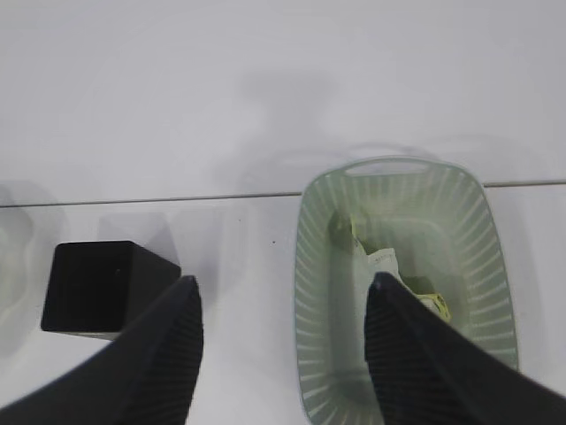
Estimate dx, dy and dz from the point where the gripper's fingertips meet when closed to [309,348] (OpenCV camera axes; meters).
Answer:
(0.022, 0.100, 0.239)

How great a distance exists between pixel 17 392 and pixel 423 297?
0.42m

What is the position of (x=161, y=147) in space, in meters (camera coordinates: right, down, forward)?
(-0.148, -0.058, 0.522)

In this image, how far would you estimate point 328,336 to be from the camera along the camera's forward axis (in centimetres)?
40.4

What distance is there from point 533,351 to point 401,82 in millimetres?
294

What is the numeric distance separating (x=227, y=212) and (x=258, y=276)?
80 mm

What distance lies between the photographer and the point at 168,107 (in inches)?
21.25

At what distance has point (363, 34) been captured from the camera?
51.8 cm

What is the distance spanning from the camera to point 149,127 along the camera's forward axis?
1.755ft

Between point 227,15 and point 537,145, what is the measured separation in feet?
1.30

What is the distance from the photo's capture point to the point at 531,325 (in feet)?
1.24

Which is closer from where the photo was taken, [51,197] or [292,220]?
[292,220]

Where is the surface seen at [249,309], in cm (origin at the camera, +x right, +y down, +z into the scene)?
(-3.4, 11.2, 43.1)

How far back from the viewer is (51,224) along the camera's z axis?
0.52 metres

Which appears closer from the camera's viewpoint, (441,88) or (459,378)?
(459,378)

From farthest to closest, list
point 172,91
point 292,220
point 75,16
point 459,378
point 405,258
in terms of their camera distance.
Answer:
point 75,16 > point 172,91 > point 292,220 > point 405,258 > point 459,378

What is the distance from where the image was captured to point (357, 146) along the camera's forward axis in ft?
1.54

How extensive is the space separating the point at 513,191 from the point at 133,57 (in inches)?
18.94

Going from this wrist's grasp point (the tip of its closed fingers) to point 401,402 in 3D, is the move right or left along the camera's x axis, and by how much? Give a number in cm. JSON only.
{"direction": "right", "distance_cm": 2.6}

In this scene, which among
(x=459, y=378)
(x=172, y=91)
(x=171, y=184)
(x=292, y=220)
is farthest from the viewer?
(x=172, y=91)

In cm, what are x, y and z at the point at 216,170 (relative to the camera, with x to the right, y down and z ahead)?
(-7.8, -2.9, 49.6)

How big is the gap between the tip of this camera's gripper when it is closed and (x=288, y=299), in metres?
0.32

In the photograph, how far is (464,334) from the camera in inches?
15.01

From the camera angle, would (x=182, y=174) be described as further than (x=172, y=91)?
No

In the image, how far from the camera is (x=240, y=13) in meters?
0.57

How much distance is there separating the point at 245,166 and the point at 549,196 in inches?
12.02

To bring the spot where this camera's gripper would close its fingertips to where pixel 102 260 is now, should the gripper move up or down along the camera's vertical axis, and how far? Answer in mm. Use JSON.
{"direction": "down", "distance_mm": 29}
